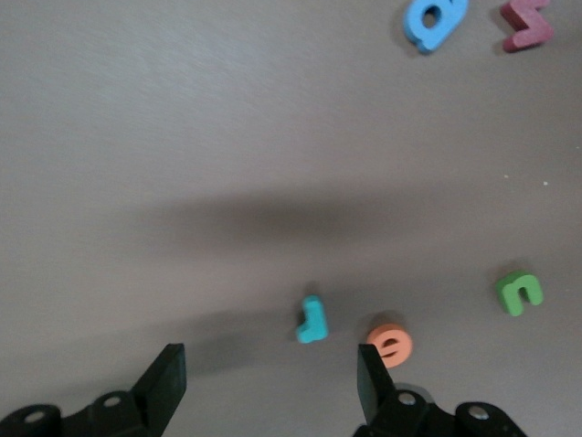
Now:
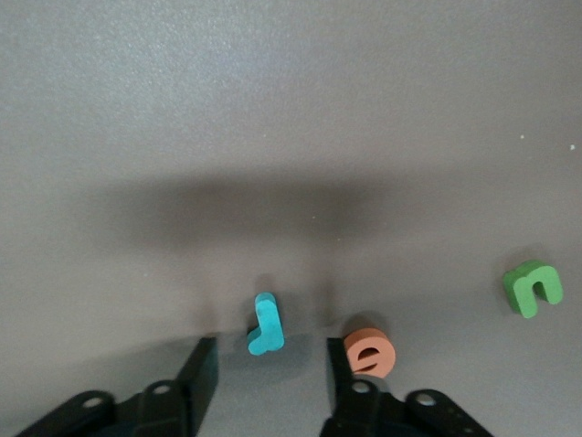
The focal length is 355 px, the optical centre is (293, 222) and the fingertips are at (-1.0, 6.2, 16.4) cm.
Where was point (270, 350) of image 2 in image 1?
[315, 339]
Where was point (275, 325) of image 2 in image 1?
[320, 320]
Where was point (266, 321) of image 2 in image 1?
[313, 317]
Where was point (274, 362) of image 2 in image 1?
[319, 349]
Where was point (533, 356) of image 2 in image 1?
[521, 347]
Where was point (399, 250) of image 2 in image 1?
[412, 260]
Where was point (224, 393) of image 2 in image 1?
[278, 373]
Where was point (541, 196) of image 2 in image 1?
[522, 219]
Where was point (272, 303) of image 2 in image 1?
[318, 303]
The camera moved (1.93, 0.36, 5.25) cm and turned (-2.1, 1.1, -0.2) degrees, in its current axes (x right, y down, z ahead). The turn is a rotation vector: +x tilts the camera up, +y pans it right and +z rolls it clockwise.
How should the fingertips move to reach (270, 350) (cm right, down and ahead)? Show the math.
Same point in image 1: (315, 339)
Lens distortion: small
Without the rotation = (315, 339) rotated by (2.1, -1.1, 0.2) degrees = (308, 325)
Parallax in x = 308 - 270 = 38 px
Pixels from centre = 308 - 293 = 15 px
Depth = (focal length * move right - pixels from centre * move ahead) / parallax = (355 * 1.93 - 15 * 5.25) / 38 = (685.15 - 78.75) / 38 = 606.4 / 38 = 16.0 cm
Right of the camera = (x - centre x) * depth / focal length = (270 - 293) * 16.0 / 355 = -1.0 cm
Down from the camera = (y - centre y) * depth / focal length = (350 - 222) * 16.0 / 355 = 5.8 cm
Offset = (right, down, depth) - fingertips = (-1.0, 5.8, 16.0) - (-1.0, 6.2, 16.4) = (0.0, -0.4, -0.4) cm
Between the fingers? yes
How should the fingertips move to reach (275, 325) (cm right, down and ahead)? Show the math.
Same point in image 1: (320, 320)
Lens distortion: small
Without the rotation = (320, 320) rotated by (2.1, -1.1, 0.2) degrees = (313, 306)
Parallax in x = 313 - 275 = 38 px
Pixels from centre = 313 - 293 = 20 px
Depth = (focal length * move right - pixels from centre * move ahead) / parallax = (355 * 1.93 - 20 * 5.25) / 38 = (685.15 - 105) / 38 = 580.15 / 38 = 15.3 cm
Right of the camera = (x - centre x) * depth / focal length = (275 - 293) * 15.3 / 355 = -0.8 cm
Down from the camera = (y - centre y) * depth / focal length = (325 - 222) * 15.3 / 355 = 4.4 cm
Offset = (right, down, depth) - fingertips = (-0.8, 4.4, 15.3) - (-1.0, 6.2, 16.4) = (0.2, -1.8, -1.1) cm
Between the fingers? no
